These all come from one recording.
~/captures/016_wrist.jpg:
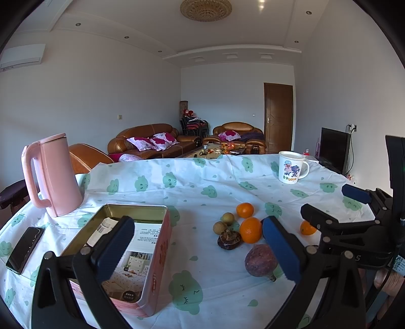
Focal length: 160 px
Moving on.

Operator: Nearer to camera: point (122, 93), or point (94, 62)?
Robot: point (94, 62)
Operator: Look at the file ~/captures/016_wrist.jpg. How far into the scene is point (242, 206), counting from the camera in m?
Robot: 0.31
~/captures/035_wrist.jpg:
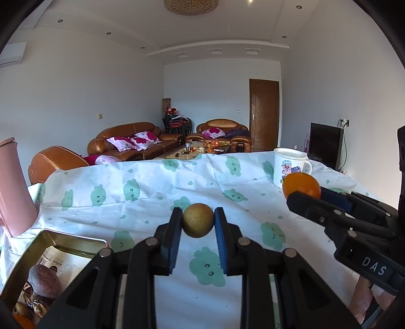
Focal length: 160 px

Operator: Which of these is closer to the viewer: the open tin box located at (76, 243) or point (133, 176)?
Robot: open tin box located at (76, 243)
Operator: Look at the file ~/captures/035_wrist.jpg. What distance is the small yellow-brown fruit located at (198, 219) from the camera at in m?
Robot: 0.11
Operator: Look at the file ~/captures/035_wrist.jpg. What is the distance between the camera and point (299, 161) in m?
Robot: 0.34
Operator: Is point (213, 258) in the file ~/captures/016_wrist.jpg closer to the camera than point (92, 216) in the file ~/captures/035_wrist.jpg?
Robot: yes
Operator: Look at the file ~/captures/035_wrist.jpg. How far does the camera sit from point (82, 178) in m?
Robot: 0.33
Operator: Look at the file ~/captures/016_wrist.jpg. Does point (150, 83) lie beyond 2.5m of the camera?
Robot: yes
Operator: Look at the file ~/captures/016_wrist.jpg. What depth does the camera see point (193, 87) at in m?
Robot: 4.42
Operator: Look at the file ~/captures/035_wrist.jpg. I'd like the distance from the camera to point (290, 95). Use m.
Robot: 2.94
